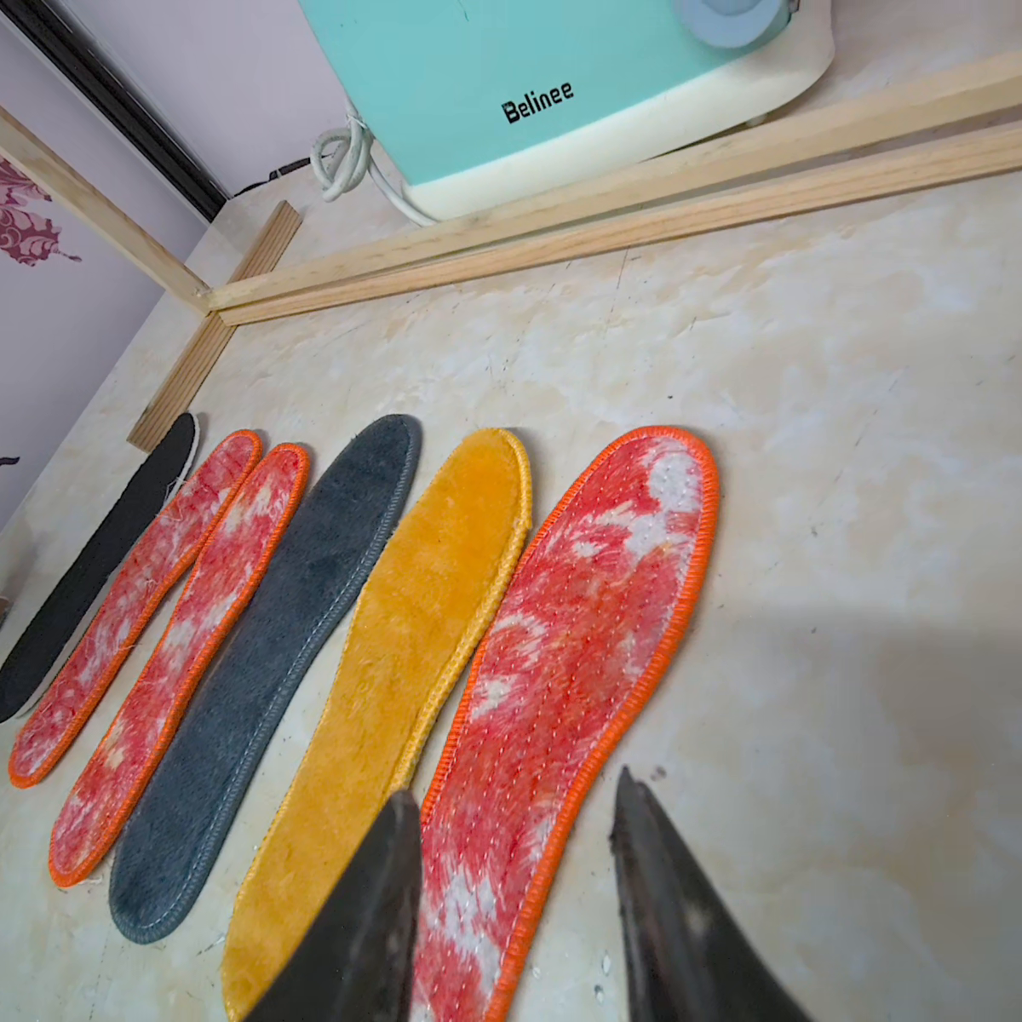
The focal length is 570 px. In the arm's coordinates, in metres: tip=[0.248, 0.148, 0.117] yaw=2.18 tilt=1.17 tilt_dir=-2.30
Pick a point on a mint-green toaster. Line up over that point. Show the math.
Mint-green toaster: at (509, 97)
Going straight down, the gripper lands at: (685, 880)
Offset right in the image ≈ -0.020 m
Offset up in the image ≈ 0.346 m
Image right, in the arm's axes = (cos(yaw), sin(yaw)) = (cos(2.18), sin(2.18)) = (-0.572, 0.820)
Image up, in the arm's axes = (-sin(yaw), cos(yaw)) = (-0.820, -0.572)
Move = offset right × image right + offset up × image up = -0.020 × (-0.572, 0.820) + 0.346 × (-0.820, -0.572) = (-0.272, -0.214) m
Target = tip + move = (0.248, 0.148) + (-0.272, -0.214) = (-0.024, -0.066) m
Length of the move = √((-0.272)² + (-0.214)²) = 0.346 m
Lined up before the move (within 0.02 m)? 0.346 ≥ 0.02, so no
